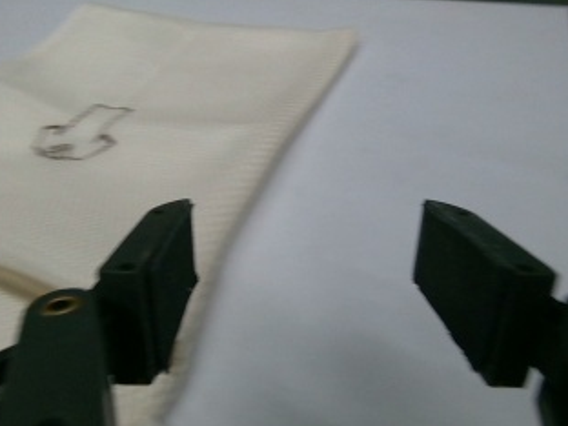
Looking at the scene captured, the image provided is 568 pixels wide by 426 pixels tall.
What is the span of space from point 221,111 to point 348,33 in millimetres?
153

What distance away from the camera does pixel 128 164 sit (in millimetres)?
239

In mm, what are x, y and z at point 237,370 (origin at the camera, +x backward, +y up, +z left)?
(-154, -62, 18)

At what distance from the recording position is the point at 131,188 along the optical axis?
0.225 meters

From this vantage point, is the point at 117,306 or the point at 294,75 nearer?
the point at 117,306

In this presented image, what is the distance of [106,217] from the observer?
0.691 ft

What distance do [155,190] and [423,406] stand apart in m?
0.169

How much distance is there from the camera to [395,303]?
0.566ft

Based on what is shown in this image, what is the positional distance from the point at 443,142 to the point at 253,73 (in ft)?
0.496

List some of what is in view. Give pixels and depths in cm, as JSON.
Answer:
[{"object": "pouch", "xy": [93, 150], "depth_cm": 25.2}]

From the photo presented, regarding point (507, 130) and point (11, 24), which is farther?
point (11, 24)

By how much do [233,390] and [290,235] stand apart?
0.257ft

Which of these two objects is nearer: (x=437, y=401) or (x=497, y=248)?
(x=497, y=248)

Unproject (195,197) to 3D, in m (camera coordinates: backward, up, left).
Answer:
(-0.220, 0.009, 0.049)

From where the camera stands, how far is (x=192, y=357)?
0.158 m

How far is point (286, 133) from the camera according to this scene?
256 millimetres

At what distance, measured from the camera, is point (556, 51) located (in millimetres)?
313

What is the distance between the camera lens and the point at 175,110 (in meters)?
0.279
